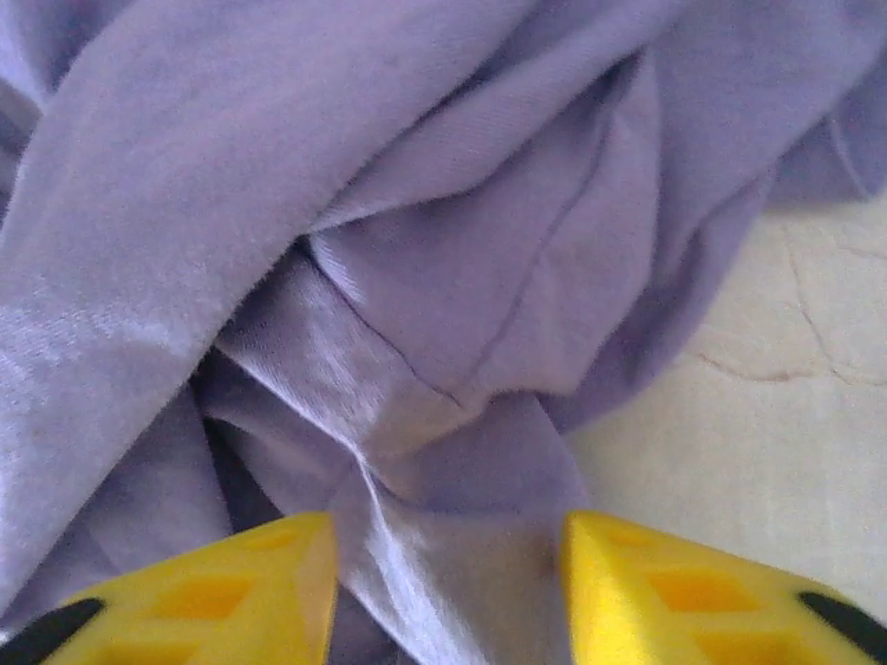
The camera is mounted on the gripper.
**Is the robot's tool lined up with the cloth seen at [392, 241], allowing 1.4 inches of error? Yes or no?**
No

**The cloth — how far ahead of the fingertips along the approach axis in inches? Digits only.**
0.6

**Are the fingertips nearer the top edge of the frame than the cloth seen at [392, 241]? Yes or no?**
No

